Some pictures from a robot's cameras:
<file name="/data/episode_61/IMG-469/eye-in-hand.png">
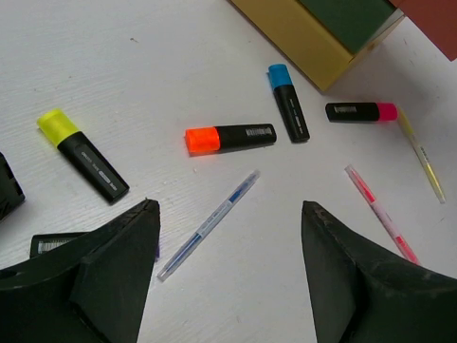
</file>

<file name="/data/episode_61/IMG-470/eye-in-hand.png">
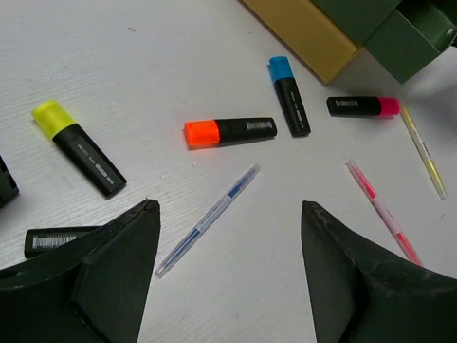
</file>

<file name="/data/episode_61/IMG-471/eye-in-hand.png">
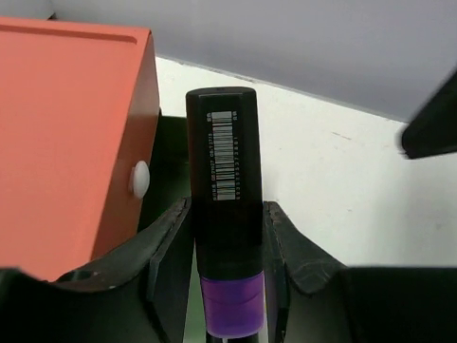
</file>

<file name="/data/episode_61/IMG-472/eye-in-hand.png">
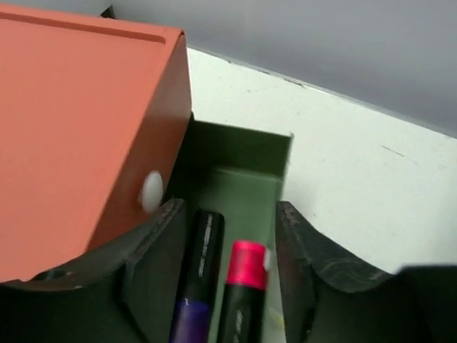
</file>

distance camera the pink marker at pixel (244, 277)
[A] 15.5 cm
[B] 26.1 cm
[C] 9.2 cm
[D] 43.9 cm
[B] 26.1 cm
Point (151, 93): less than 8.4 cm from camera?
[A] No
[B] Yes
[A] No
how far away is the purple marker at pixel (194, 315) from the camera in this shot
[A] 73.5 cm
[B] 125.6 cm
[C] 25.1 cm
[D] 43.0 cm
[C] 25.1 cm
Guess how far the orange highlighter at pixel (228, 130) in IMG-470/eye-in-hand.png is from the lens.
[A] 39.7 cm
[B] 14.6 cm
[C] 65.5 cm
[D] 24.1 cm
[A] 39.7 cm
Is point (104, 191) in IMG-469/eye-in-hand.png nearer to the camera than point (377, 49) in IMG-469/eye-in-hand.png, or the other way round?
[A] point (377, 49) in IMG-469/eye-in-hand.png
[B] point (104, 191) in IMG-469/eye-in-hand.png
[B] point (104, 191) in IMG-469/eye-in-hand.png
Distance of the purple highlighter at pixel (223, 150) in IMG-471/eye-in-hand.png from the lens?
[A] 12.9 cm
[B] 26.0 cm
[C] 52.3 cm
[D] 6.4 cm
[A] 12.9 cm
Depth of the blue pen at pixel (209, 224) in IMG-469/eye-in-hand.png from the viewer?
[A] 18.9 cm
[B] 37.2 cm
[B] 37.2 cm
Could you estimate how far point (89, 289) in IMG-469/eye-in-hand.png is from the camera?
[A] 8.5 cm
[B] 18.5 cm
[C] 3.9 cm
[A] 8.5 cm
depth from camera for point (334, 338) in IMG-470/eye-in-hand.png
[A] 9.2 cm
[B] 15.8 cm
[A] 9.2 cm
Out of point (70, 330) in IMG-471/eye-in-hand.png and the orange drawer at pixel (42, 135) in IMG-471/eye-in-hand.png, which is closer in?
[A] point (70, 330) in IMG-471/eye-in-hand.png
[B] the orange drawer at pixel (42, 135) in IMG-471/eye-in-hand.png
[A] point (70, 330) in IMG-471/eye-in-hand.png
